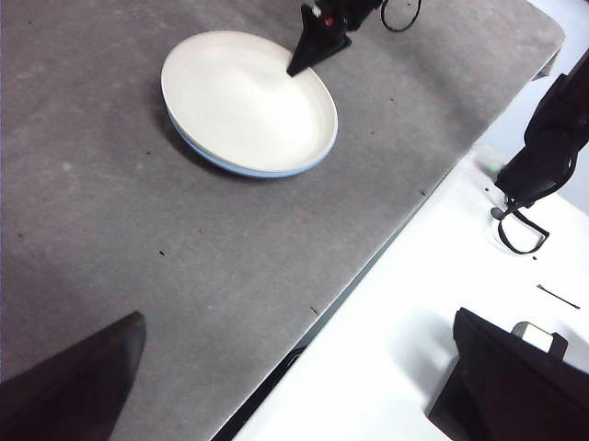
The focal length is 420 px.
Along the tool axis, the white plate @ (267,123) sits beyond the tool tip by 0.41 m.
To line the gripper up with the white plate, it should move 0.04 m left and 0.00 m up.
